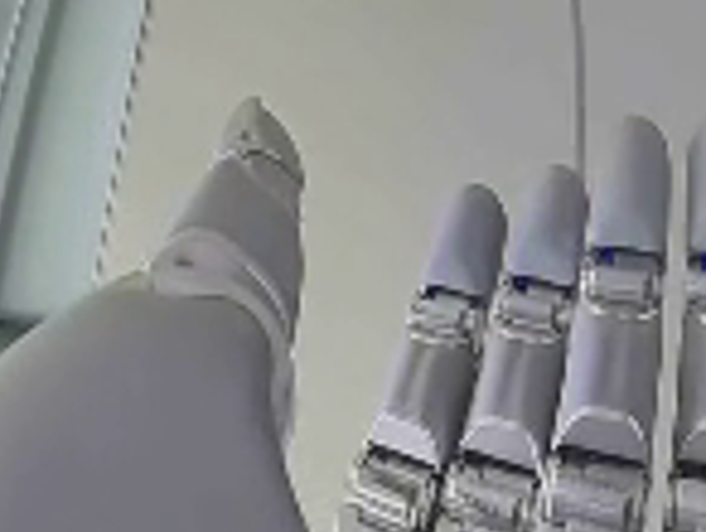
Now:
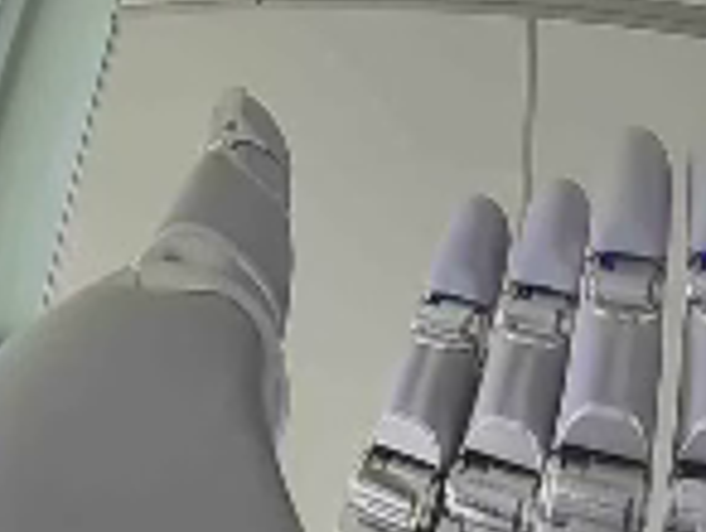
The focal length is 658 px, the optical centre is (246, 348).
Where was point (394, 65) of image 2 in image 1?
[437, 16]
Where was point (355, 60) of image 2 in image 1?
[397, 14]
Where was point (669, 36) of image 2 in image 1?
out of view
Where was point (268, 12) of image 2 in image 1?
out of view
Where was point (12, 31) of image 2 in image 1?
[44, 14]
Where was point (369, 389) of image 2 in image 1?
hidden
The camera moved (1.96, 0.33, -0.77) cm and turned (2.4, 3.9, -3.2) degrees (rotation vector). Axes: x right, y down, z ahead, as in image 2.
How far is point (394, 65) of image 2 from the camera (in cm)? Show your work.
Same point in image 1: (437, 16)
Lens distortion: too large to triangulate
Depth by eye ≈ 105.8 cm
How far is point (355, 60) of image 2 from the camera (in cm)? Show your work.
Same point in image 1: (397, 14)
Lens distortion: too large to triangulate
Depth by eye ≈ 108.6 cm
